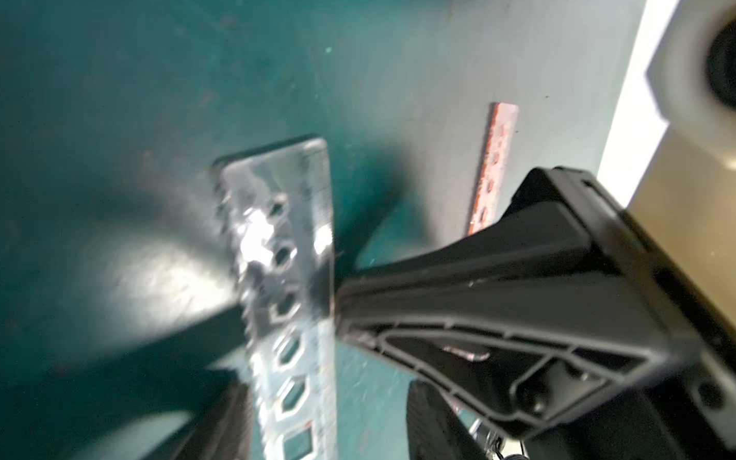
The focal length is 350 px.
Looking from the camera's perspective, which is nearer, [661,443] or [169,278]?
[169,278]

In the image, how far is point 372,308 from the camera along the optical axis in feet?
0.333

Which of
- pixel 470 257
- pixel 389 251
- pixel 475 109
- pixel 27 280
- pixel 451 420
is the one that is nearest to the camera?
pixel 27 280

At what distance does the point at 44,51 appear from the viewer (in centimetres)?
4.4

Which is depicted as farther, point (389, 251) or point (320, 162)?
point (389, 251)

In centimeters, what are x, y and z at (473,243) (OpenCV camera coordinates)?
(3.2, 0.3, 11.1)

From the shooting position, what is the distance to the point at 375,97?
0.104 metres

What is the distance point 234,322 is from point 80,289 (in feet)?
0.117

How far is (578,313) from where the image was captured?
95mm

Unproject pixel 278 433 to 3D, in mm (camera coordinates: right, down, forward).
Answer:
(-30, 61, 113)

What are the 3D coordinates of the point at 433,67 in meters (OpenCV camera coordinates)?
(0.023, -0.055, 0.124)

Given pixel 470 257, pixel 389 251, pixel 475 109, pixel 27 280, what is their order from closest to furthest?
pixel 27 280 → pixel 470 257 → pixel 389 251 → pixel 475 109

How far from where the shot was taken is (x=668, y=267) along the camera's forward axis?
0.355ft

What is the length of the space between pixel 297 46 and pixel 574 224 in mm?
95

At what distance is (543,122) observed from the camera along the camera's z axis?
9.82 inches

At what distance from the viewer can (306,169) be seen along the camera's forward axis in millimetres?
91

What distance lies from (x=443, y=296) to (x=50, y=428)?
9.0cm

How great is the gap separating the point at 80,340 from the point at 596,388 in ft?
0.405

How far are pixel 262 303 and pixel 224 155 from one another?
3.9 centimetres

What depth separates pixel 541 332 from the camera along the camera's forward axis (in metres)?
0.094

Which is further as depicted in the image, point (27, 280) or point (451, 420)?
point (451, 420)

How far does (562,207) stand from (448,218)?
57 mm

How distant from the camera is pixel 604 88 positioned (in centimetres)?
39.1
